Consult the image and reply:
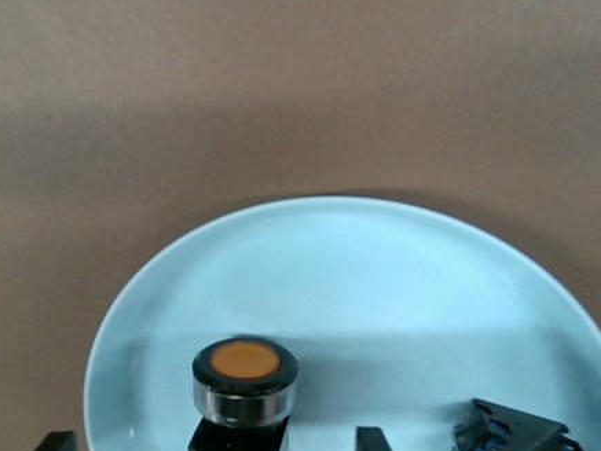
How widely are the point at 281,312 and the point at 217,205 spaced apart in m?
0.044

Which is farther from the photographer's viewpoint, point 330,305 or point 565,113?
point 330,305

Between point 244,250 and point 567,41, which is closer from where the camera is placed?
point 567,41

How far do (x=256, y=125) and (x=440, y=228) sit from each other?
0.066 meters

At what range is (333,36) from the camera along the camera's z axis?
0.163 metres

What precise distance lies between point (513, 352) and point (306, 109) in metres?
0.104

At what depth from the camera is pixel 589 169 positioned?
0.166 m

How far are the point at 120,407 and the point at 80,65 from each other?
12.7 cm

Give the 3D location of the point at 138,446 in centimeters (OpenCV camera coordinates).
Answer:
(-6.5, 8.8, 20.5)

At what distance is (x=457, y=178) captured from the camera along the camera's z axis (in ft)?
0.561

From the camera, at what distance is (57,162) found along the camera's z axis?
18.5 centimetres

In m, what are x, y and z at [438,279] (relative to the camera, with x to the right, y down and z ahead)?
(0.044, 0.018, 0.176)

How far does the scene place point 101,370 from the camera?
7.38 inches

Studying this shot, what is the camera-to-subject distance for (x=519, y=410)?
18.6 cm

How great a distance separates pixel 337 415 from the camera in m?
0.196

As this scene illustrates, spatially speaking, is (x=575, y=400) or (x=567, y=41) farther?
(x=575, y=400)

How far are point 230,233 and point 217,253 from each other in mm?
11

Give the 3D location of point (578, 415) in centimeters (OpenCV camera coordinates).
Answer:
(9.1, 6.3, 18.0)

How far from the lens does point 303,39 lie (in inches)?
6.48

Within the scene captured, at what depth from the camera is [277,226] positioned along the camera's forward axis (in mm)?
175

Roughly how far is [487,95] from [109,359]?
15.4 centimetres
